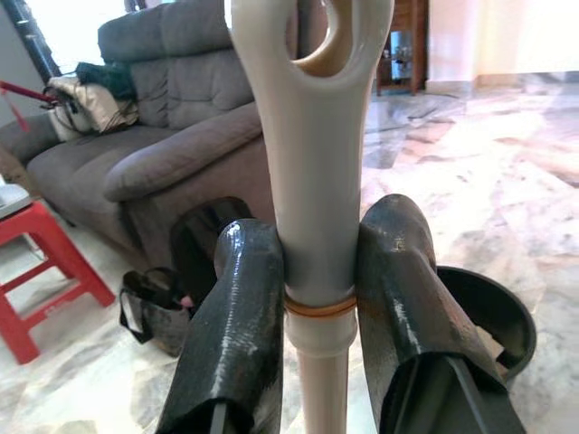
Q1. In terms of depth, which comes first from the camera: the cream broom handle at (x=312, y=136) or pixel (x=231, y=207)?
A1. cream broom handle at (x=312, y=136)

Q2. Need depth of pixel (x=151, y=182) from the camera. Use centimetres. No need to be exact. Leave out the unit.
A2. 89

Q3. For pixel (x=317, y=155) and pixel (x=307, y=356), whose distance to the camera is larger?
A3. pixel (x=307, y=356)

Q4. Pick the nearer of pixel (x=262, y=241) and pixel (x=471, y=240).
A4. pixel (x=262, y=241)

Q5. distance camera pixel (x=26, y=390)
Use centimetres. No need to be exact. Leave out the unit.
A5. 105

